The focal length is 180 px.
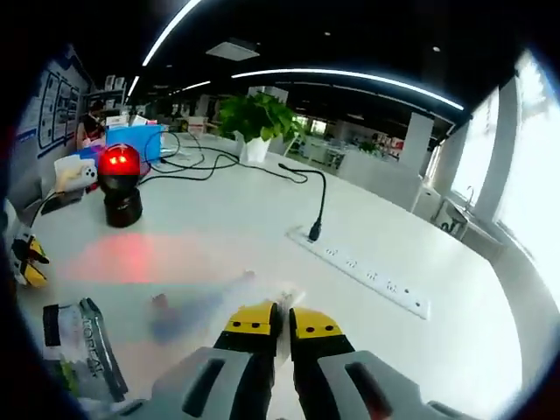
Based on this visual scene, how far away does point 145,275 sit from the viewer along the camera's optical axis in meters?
0.17

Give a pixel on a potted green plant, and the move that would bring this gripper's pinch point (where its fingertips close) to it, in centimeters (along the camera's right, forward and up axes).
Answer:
[255,122], offset (-14.3, 49.6, 40.3)

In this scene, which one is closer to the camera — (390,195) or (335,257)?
(335,257)

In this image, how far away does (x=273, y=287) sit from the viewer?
0.22 metres

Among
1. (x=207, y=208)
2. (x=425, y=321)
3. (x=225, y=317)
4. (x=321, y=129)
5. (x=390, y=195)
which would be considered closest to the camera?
(x=225, y=317)

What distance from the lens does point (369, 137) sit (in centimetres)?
466.4

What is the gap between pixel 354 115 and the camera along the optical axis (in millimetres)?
4655

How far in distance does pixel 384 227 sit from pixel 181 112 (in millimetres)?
6410

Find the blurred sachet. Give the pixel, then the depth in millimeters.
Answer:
(210, 302), 175 millimeters

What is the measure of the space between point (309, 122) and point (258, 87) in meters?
1.93

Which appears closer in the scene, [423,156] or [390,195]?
[390,195]

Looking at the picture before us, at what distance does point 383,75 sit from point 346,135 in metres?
2.56

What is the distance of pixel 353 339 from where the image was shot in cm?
16.8

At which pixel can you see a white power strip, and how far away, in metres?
[363, 273], 0.280 metres

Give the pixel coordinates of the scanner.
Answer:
(120, 182)

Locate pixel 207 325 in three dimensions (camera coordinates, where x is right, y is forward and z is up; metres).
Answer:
(-0.084, 0.149, -0.110)

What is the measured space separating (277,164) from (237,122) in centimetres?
27.3

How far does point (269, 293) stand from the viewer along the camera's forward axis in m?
0.21

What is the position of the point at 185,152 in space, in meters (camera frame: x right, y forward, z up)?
(-0.481, 0.707, 0.286)

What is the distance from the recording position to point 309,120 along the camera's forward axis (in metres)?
5.13

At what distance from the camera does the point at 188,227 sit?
279mm
